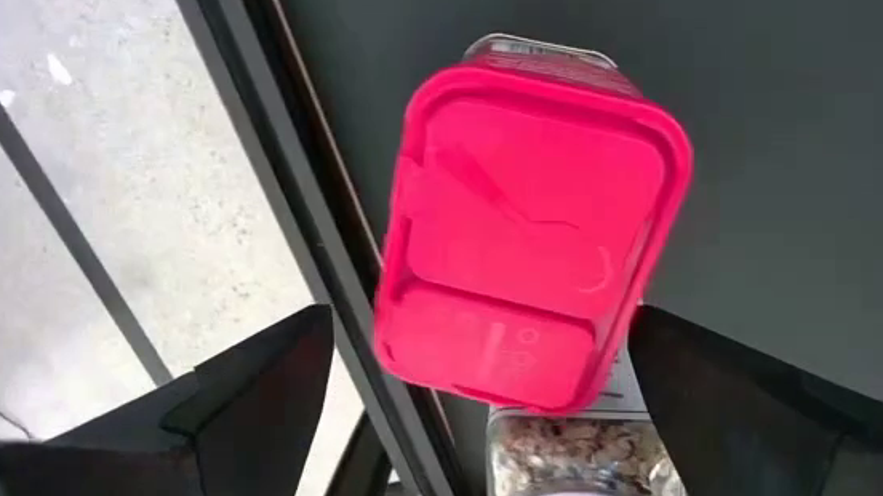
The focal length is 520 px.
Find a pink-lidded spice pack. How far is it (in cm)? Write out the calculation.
Pixel: (527, 244)
Edges: (391, 199), (659, 252)
Apparent span = √((659 − 391)² + (252 − 199)²) = 273 px
Real span ≈ 4.4 cm
Distance from the camera = focal length × real span ÷ apparent span = 520 × 4.4 ÷ 273 = 8.4 cm
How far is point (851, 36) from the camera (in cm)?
13.6
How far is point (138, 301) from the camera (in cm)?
131.4
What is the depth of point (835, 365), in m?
0.178
